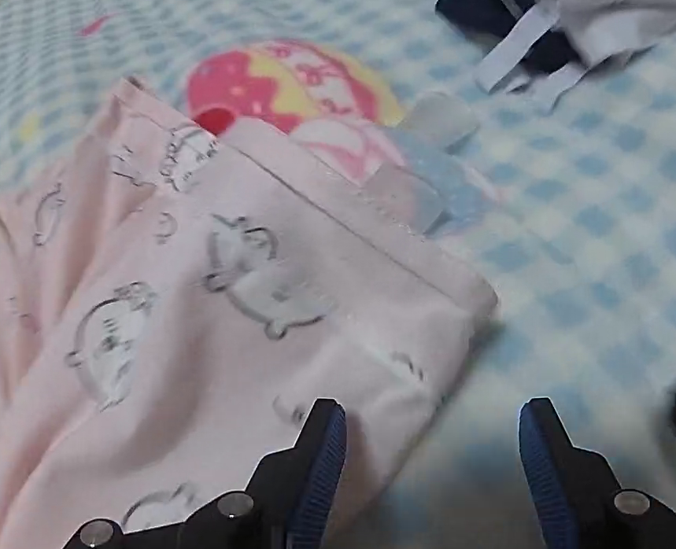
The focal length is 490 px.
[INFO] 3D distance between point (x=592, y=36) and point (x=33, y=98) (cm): 37.1
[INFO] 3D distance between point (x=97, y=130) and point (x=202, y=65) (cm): 8.4
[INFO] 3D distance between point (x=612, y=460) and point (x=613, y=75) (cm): 20.6
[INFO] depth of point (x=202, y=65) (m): 0.286
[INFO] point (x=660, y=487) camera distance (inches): 4.6
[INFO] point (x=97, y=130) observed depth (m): 0.240
